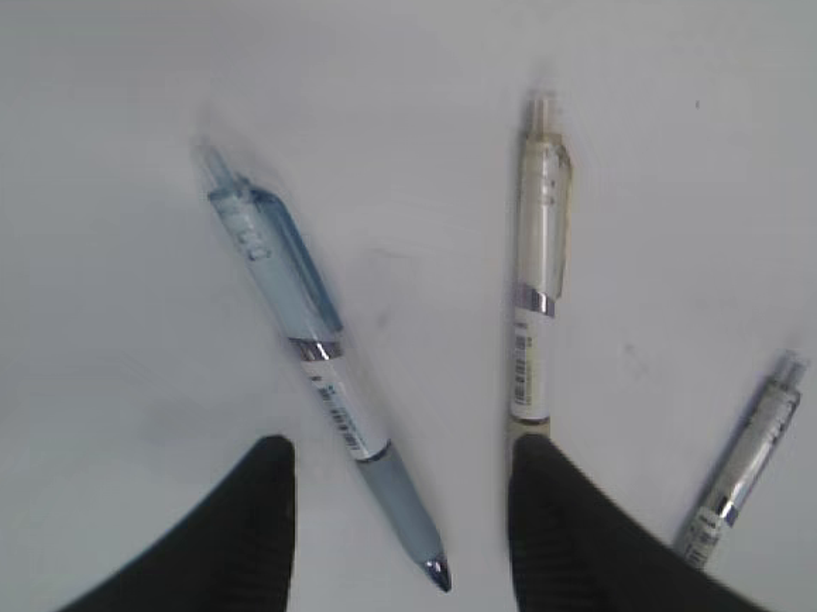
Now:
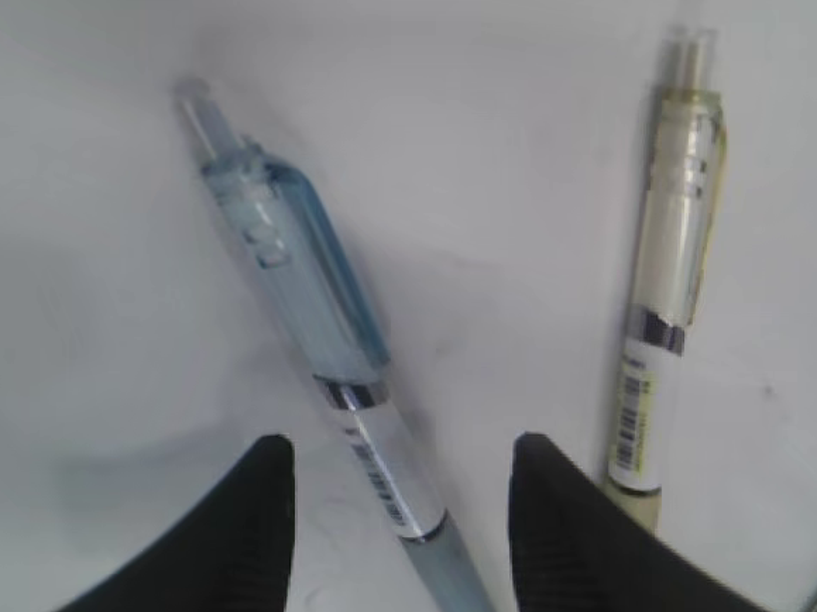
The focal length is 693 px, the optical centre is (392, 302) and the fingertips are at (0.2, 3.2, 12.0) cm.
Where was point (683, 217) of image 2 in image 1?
[543, 219]
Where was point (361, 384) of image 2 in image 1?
[322, 343]
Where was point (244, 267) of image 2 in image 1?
[238, 262]
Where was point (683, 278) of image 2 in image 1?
[549, 262]
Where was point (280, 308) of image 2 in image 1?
[263, 289]
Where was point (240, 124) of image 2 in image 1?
[235, 165]
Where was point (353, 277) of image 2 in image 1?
[314, 266]
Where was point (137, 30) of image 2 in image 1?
[163, 103]
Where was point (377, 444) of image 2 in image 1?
[335, 388]
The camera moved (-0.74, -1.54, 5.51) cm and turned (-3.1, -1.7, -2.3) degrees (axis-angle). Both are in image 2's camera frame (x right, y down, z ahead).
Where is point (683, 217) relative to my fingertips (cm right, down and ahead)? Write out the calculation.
Match in image 1: (543, 219)
Lens distortion: small
Corrected for the turn = (543, 219) rotated by (3.1, 1.7, 2.3) degrees = (570, 187)
Parallax in x = 570 - 683 = -113 px
Pixels from centre = 570 - 392 = 178 px
Depth = (focal length · move right - pixels from centre · move ahead) / parallax = (693 · (-0.74) - 178 · 5.51) / (-113) = (-512.82 - 980.78) / (-113) = -1493.6 / (-113) = 13.2 cm
Right of the camera = (x - centre x) · depth / focal length = (683 - 392) · 13.2 / 693 = 5.5 cm
Down from the camera = (y - centre y) · depth / focal length = (217 - 302) · 13.2 / 693 = -1.6 cm
Offset = (right, down, depth) - fingertips = (5.5, -1.6, 13.2) - (0.2, 3.2, 12.0) = (5.3, -4.8, 1.2) cm
Would closing now pinch that exact spot? no
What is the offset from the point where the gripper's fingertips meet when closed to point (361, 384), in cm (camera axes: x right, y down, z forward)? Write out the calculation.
Match in image 1: (322, 343)
Lens distortion: small
Corrected for the turn = (322, 343) rotated by (3.1, 1.7, 2.3) degrees = (342, 303)
Parallax in y = 303 - 384 = -81 px
Pixels from centre = 303 - 302 = 1 px
Depth = (focal length · move down - pixels from centre · move ahead) / parallax = (693 · (-1.54) - 1 · 5.51) / (-81) = (-1067.22 - 5.51) / (-81) = -1072.73 / (-81) = 13.2 cm
Right of the camera = (x - centre x) · depth / focal length = (361 - 392) · 13.2 / 693 = -0.6 cm
Down from the camera = (y - centre y) · depth / focal length = (384 - 302) · 13.2 / 693 = 1.6 cm
Offset = (right, down, depth) - fingertips = (-0.6, 1.6, 13.2) - (0.2, 3.2, 12.0) = (-0.8, -1.6, 1.2) cm
Would closing now pinch that exact spot? no
